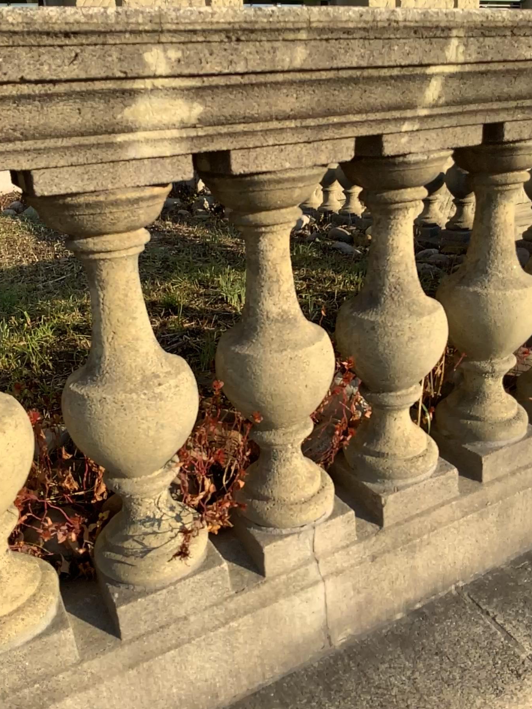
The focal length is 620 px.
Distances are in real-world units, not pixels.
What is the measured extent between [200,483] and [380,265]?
20.2 inches

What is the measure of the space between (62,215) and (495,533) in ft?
3.57

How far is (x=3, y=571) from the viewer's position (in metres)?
0.90

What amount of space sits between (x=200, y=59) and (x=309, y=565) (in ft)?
2.75

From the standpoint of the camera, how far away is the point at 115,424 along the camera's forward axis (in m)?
0.88

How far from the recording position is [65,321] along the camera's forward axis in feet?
6.51

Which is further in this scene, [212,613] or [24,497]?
[24,497]

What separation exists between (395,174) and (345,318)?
0.91ft

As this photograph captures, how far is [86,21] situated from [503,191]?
82cm

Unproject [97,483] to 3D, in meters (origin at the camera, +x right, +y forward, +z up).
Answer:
(-0.30, 1.12, -0.23)

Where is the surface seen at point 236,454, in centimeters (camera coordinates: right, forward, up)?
(-6, 116, -19)

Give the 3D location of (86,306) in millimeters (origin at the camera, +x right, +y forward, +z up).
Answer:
(-278, 949, 74)

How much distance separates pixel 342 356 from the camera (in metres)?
1.26

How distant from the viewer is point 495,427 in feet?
4.32

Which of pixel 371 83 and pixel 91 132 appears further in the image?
pixel 371 83

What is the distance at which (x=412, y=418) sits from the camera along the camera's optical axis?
135cm

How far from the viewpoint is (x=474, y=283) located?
48.0 inches

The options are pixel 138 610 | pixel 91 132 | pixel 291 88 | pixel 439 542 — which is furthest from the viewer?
pixel 439 542

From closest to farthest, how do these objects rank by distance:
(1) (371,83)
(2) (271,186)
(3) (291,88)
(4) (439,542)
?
(3) (291,88), (1) (371,83), (2) (271,186), (4) (439,542)

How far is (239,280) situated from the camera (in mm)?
2179

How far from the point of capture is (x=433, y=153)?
3.34 feet

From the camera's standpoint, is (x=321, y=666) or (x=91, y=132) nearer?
(x=91, y=132)

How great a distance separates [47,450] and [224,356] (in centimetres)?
48
